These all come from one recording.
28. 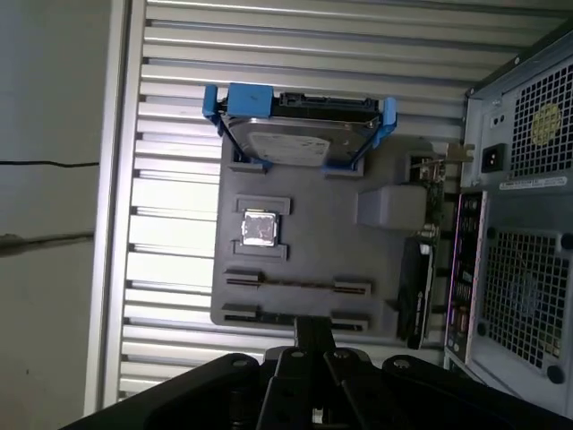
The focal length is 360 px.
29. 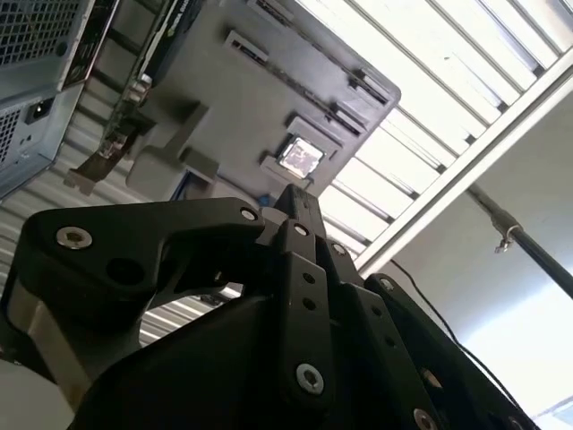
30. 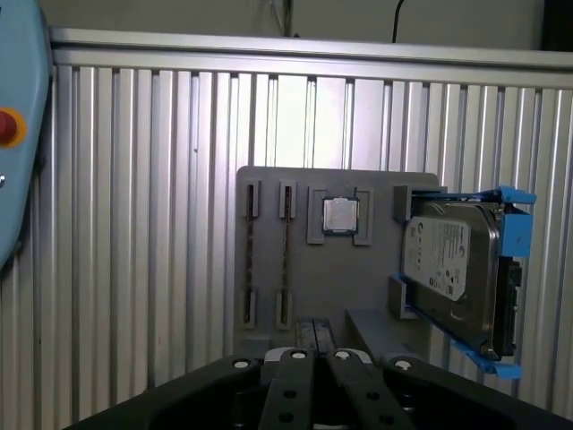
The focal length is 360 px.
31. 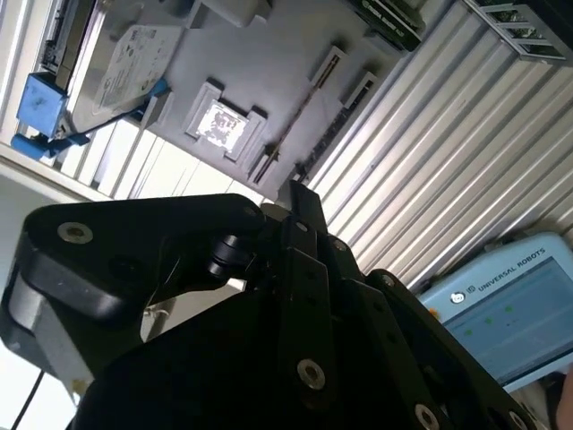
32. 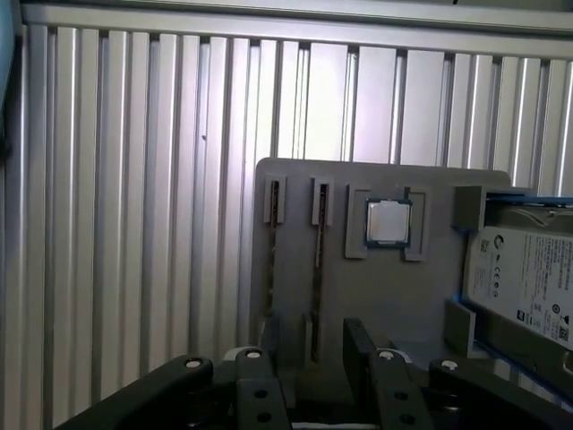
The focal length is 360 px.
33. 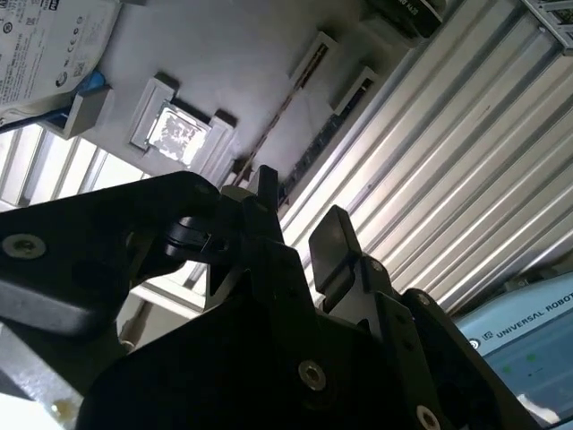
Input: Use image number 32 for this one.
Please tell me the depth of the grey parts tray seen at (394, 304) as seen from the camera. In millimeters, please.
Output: 286
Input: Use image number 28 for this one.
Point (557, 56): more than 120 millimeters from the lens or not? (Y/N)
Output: Y
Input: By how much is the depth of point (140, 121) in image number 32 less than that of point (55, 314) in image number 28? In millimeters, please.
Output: 889
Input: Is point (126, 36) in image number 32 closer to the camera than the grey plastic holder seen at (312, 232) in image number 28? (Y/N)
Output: Y
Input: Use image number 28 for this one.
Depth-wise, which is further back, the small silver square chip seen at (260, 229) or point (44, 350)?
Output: point (44, 350)
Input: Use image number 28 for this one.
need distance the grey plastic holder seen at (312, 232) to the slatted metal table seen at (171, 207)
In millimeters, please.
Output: 150
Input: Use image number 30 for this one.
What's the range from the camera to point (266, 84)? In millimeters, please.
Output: 357
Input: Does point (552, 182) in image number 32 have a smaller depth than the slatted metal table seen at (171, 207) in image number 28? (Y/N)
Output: Y
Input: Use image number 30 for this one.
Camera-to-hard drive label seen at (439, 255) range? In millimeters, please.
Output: 281
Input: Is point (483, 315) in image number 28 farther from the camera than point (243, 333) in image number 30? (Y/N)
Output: N
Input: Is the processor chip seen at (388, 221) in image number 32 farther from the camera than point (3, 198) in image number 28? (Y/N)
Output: N
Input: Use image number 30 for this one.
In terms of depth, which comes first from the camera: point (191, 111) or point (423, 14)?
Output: point (191, 111)
